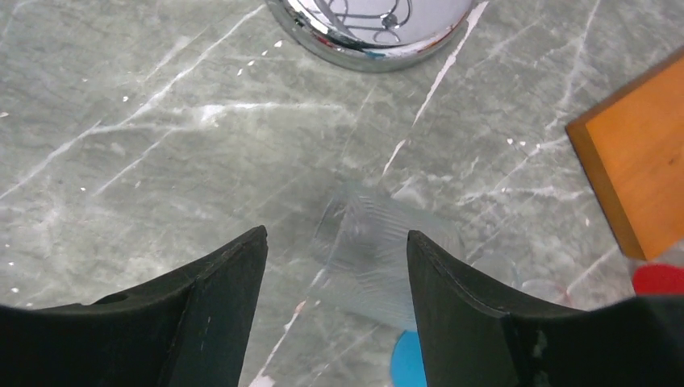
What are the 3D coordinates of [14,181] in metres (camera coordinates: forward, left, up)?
(0.195, 0.188, 0.006)

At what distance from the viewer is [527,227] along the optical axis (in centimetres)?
26.1

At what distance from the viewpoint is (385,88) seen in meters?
0.233

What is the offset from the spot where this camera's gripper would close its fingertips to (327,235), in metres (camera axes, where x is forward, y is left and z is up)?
(0.083, 0.008, -0.010)

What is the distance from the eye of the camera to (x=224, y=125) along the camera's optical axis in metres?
0.215

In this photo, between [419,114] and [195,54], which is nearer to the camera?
[195,54]

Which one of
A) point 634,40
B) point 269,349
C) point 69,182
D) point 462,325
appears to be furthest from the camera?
point 634,40

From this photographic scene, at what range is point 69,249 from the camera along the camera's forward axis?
0.203 m

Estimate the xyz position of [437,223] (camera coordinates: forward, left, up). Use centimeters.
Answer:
(24.7, -6.3, -2.2)

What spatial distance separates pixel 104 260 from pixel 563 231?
31.7 cm

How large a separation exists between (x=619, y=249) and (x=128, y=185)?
1.183ft

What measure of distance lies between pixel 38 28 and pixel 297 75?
0.471ft

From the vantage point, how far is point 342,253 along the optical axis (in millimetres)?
235

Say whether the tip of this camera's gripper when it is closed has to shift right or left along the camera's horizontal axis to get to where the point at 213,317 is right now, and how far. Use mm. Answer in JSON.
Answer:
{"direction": "left", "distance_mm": 30}

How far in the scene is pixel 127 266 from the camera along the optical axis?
0.210 m

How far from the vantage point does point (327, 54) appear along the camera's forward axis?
21.9 cm

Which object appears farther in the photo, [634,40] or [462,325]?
[634,40]

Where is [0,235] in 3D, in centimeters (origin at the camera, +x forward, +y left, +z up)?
(19.6, 19.6, -2.5)

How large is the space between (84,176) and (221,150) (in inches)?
3.09

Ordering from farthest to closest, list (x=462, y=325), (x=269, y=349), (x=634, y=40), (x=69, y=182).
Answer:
(x=634, y=40) → (x=269, y=349) → (x=69, y=182) → (x=462, y=325)

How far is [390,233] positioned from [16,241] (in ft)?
0.730

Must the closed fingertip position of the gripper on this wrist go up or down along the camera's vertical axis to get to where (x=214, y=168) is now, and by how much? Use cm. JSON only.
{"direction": "up", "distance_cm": 3.3}

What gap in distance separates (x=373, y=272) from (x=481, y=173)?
0.104 metres

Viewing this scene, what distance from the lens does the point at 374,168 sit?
0.771 feet

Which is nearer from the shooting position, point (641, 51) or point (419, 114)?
point (419, 114)

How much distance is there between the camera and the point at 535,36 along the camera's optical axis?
0.252m

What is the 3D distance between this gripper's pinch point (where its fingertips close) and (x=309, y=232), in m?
0.083
